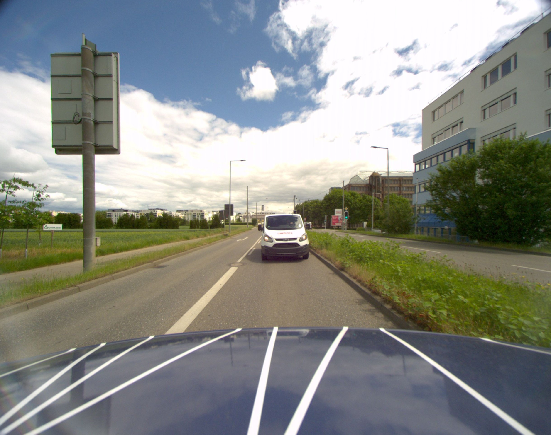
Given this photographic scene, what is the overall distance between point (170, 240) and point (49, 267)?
14226 millimetres

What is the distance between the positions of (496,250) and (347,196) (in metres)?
58.7

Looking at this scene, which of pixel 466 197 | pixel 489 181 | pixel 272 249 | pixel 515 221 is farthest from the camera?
pixel 466 197

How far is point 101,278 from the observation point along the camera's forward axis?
5.85 meters

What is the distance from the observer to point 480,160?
12551 millimetres

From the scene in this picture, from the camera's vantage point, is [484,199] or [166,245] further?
[166,245]

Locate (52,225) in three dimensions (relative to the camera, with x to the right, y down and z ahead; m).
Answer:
(-17.14, 0.65, 15.94)

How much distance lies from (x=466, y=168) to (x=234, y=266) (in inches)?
586

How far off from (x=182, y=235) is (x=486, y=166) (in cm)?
3145

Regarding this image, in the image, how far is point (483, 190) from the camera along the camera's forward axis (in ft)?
38.8

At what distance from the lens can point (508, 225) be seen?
11.5 meters

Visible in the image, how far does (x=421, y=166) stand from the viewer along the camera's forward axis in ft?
113

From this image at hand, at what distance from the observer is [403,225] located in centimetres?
2071

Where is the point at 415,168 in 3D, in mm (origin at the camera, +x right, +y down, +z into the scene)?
(24161, -8315, 35667)

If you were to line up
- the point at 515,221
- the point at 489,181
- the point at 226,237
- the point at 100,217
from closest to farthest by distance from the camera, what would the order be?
the point at 515,221, the point at 489,181, the point at 226,237, the point at 100,217

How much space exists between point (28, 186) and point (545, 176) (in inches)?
1153

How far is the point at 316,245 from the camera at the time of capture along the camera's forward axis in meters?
9.93

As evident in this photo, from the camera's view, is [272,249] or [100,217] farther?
[100,217]

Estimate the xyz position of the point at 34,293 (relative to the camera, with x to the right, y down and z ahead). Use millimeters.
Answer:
(-5407, 1702, 4600)

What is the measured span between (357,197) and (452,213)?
57.8 metres

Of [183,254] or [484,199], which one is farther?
[484,199]

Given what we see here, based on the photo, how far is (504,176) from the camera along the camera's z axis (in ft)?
33.9

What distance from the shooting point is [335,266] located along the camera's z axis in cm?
660
